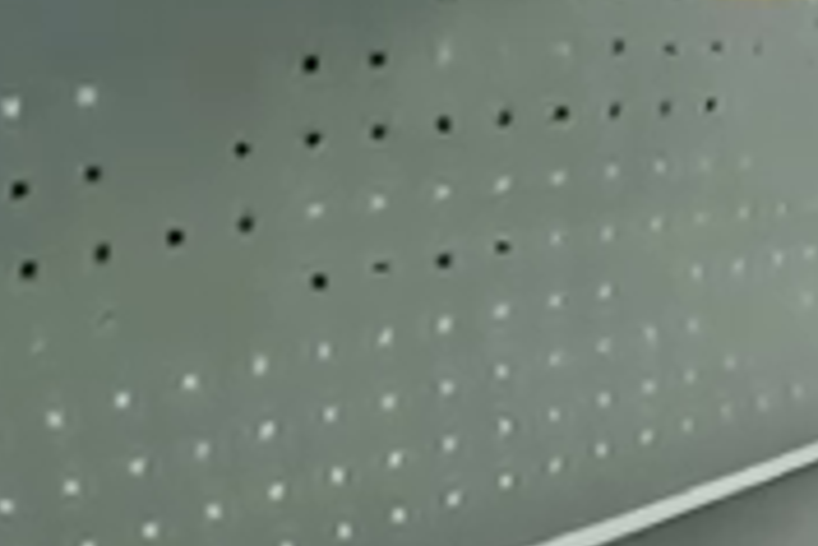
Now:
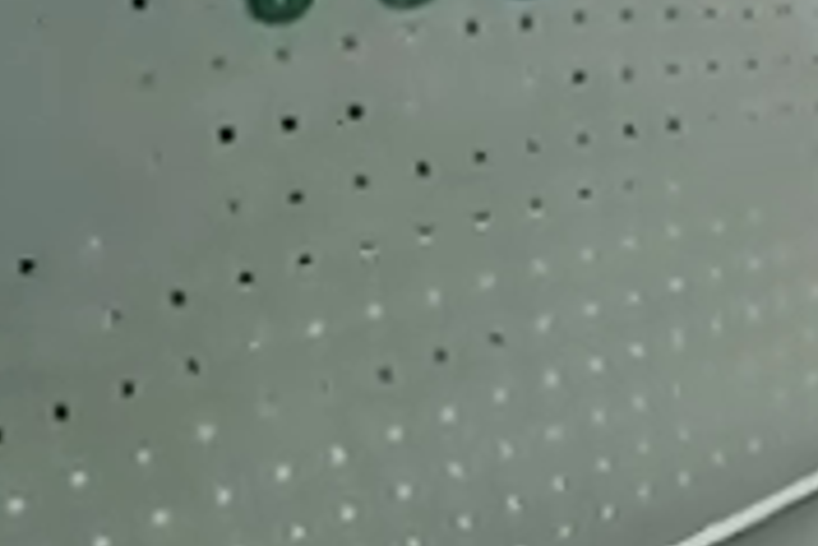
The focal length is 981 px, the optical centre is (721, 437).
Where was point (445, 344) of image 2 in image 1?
[508, 238]
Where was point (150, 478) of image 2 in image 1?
[186, 337]
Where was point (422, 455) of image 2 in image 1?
[470, 351]
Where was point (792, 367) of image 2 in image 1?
out of view
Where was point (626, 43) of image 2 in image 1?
out of view
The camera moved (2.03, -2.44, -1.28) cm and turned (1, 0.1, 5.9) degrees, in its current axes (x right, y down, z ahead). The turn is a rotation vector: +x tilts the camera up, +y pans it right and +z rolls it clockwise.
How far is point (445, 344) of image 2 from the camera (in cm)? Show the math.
Match in image 1: (508, 238)
Lens distortion: too large to triangulate
Estimated depth ≈ 38.3 cm
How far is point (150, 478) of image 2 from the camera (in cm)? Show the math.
Match in image 1: (186, 337)
Lens distortion: too large to triangulate
Estimated depth ≈ 30.8 cm
